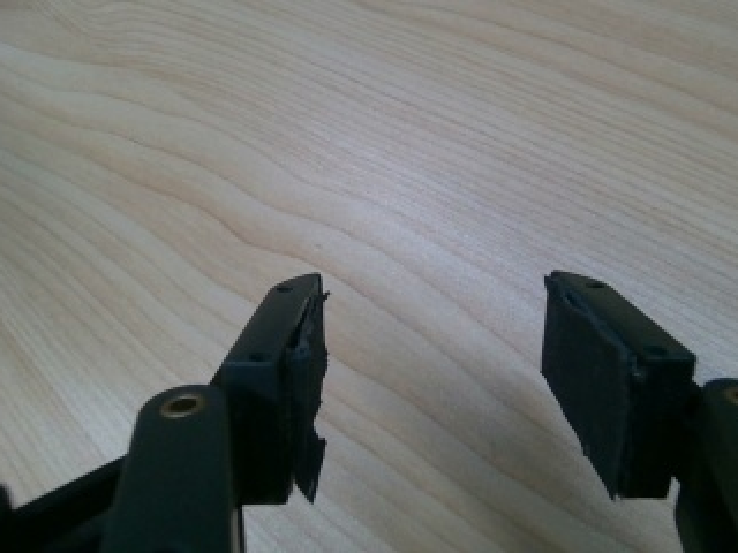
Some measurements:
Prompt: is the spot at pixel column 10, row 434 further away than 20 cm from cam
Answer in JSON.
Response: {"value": false}

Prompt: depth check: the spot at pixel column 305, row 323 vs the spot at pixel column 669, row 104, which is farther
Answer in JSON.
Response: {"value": "spot at pixel column 669, row 104"}

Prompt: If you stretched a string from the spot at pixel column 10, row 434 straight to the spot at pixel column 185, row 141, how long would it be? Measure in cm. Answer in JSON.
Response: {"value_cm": 10.8}

